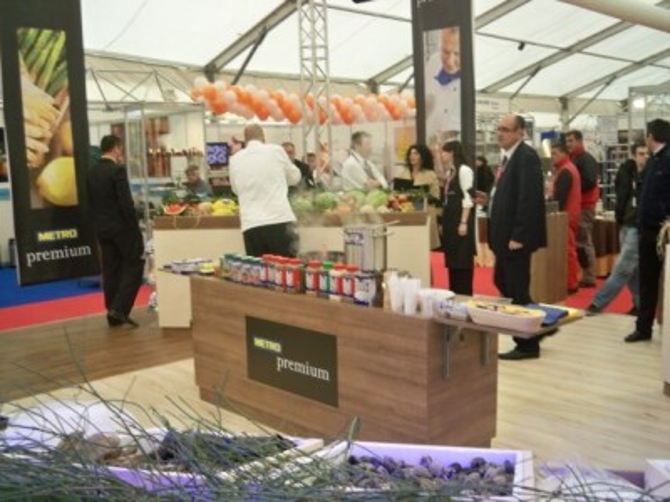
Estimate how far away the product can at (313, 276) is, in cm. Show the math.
Edges: (313, 260), (311, 292)
Actual size ≈ 16.8 cm
Size in the image = √((313 - 311)² + (292 - 260)²) = 32 px
Focal length ≈ 720 px
Depth = focal length × actual size / size in the image = 720 × 16.8 / 32 = 378.0 cm
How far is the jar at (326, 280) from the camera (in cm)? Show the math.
Edges: (326, 261), (323, 294)
Actual size ≈ 17.1 cm
Size in the image = √((326 - 323)² + (294 - 261)²) = 33 px
Depth = focal length × actual size / size in the image = 720 × 17.1 / 33 = 373.1 cm
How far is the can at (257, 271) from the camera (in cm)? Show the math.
Edges: (257, 257), (258, 285)
Actual size ≈ 16.2 cm
Size in the image = √((258 - 257)² + (285 - 257)²) = 28 px
Depth = focal length × actual size / size in the image = 720 × 16.2 / 28 = 416.6 cm
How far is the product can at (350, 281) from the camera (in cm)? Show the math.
Edges: (351, 265), (346, 297)
Actual size ≈ 16.4 cm
Size in the image = √((351 - 346)² + (297 - 265)²) = 32 px
Depth = focal length × actual size / size in the image = 720 × 16.4 / 32 = 369.0 cm
